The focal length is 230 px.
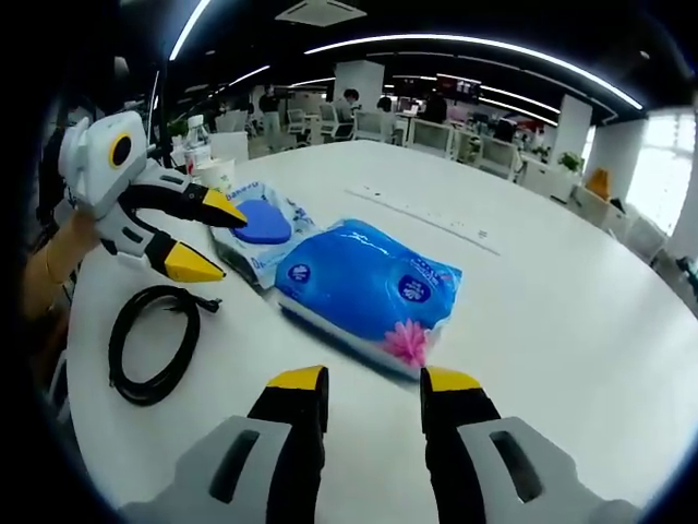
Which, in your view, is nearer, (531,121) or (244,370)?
(244,370)

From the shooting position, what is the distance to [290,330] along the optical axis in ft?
0.578

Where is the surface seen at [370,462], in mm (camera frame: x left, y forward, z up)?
(-1, 101, -118)

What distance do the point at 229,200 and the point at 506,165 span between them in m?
2.683

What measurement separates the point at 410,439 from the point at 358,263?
122 millimetres

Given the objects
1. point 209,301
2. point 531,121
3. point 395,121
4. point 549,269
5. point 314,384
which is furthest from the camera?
point 531,121

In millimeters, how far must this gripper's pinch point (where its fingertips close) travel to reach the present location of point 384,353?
15

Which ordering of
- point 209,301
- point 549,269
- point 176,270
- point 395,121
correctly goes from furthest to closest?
point 395,121
point 549,269
point 209,301
point 176,270

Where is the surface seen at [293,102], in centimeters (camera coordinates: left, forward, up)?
(154.4, 371.7, 335.8)

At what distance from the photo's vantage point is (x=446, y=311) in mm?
132

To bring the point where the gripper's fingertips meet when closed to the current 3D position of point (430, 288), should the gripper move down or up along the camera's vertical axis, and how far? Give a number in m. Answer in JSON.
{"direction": "up", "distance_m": 0.041}

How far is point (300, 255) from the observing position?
16.8cm

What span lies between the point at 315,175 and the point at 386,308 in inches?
18.12

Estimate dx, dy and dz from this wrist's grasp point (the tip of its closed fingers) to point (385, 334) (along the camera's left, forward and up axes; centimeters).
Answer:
(0.1, 1.1, 1.2)

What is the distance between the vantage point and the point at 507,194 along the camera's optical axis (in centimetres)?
55.2

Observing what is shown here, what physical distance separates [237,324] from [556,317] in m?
0.336

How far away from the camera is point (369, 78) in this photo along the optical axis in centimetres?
367.2

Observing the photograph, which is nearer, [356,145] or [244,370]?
[244,370]

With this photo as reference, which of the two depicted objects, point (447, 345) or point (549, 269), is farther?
point (549, 269)

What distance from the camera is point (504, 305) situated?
21.5cm

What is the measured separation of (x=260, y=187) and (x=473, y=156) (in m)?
2.616

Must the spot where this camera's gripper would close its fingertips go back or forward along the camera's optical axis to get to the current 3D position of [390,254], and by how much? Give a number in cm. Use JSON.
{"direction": "forward", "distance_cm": 2.2}

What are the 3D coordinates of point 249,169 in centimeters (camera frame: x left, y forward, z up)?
(34.1, 55.6, 27.2)

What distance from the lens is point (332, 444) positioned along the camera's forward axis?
0.357 feet

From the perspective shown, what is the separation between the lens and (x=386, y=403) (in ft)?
0.443

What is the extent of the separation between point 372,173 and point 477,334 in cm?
46.5

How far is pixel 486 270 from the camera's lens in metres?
0.262
